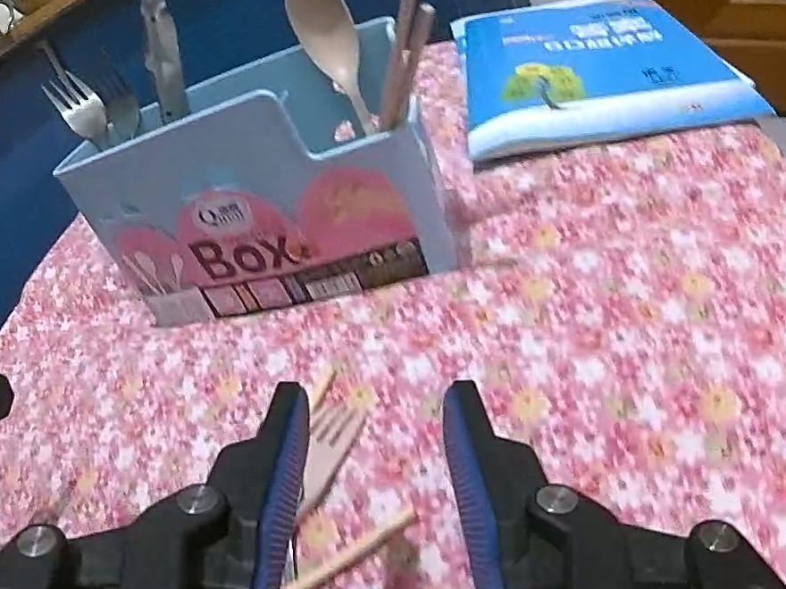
(1) For a robot that picked up the blue booklet, which way would it carry it to reach the box at (238, 208), left or right in the frame?
Solution: Left.
(2) if the fingers only open to 60 mm, is the box at (238, 208) too wide for them? True or false?
Solution: True.
(3) Down or up: in the picture, where is the box at (238, 208) compared with the blue booklet?
Solution: Down.
